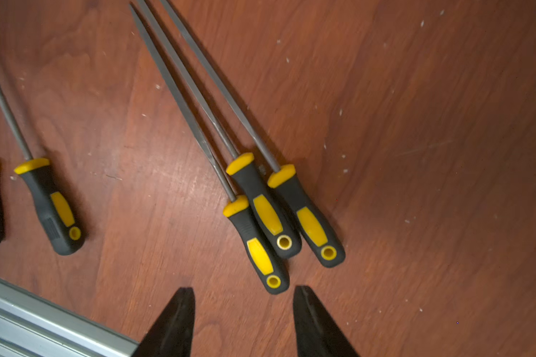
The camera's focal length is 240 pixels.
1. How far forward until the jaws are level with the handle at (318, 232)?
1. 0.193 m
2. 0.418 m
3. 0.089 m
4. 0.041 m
4
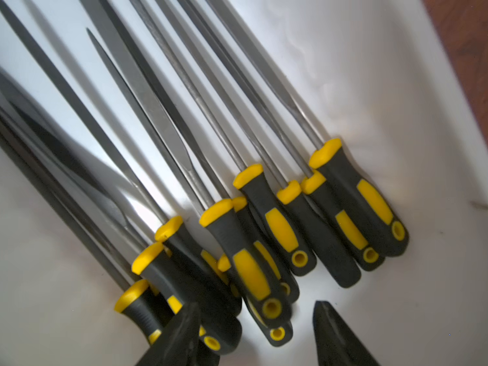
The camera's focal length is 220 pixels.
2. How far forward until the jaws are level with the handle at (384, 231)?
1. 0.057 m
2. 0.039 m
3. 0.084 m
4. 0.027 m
4
